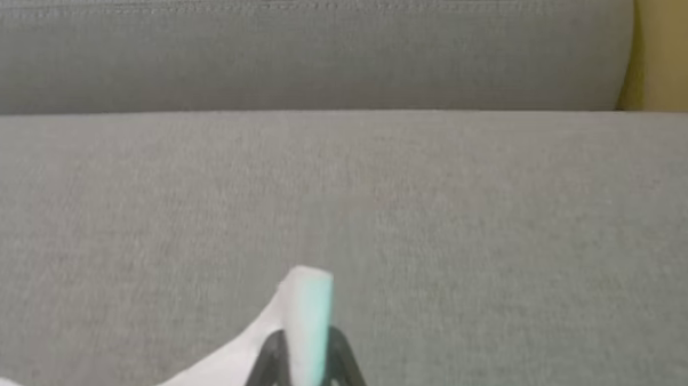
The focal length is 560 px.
In this image, the depth of the point at 457,162 is roughly 270 mm.
By my estimate, the point at 265,121 is 297 mm from the camera.
The point at 422,185 is at a depth of 258 mm.
